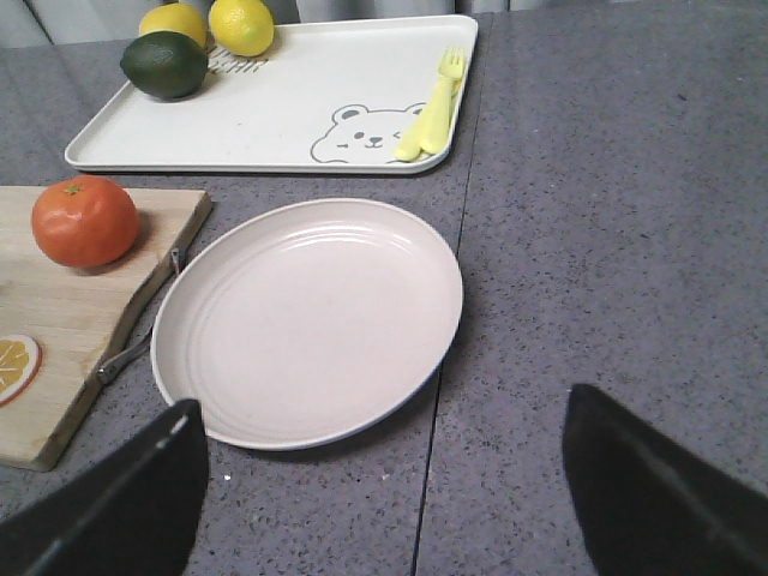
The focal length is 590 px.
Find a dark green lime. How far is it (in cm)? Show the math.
Location: (163, 63)
Edge pixels: (149, 94), (179, 34)
Size in pixels = √((179 - 149)² + (94 - 34)²) = 67 px
True size ≈ 6.8 cm
Distance = focal length × true size / size in pixels = 590 × 6.8 / 67 = 59.9 cm
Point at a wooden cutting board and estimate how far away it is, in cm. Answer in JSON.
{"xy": [78, 312], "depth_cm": 41.7}
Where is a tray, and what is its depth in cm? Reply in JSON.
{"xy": [289, 108], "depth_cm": 58.5}
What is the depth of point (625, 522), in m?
0.090
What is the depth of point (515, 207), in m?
0.439
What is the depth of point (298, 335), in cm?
38.7
